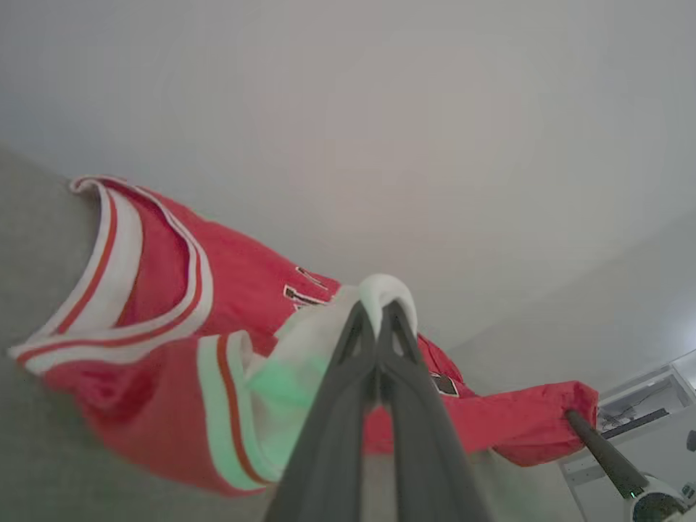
Which object, the spot at pixel [8, 470] or the spot at pixel [106, 161], has more distance to the camera? Answer in JSON. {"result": "spot at pixel [106, 161]"}
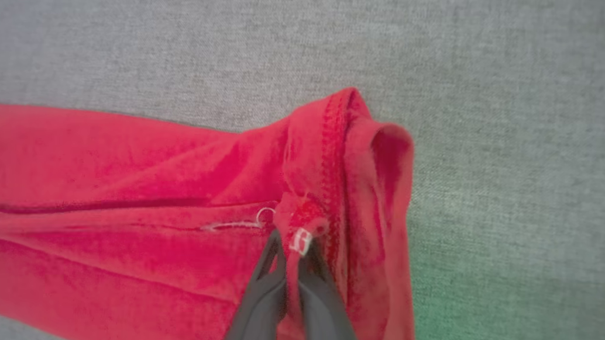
Which object, the spot at pixel [529, 162] or the spot at pixel [92, 33], has more distance to the camera? Answer in JSON. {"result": "spot at pixel [92, 33]"}
